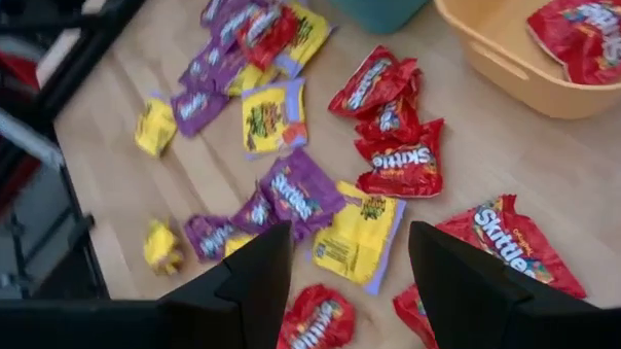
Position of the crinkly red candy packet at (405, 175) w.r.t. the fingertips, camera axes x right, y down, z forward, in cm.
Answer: (6.0, -1.7, 16.2)
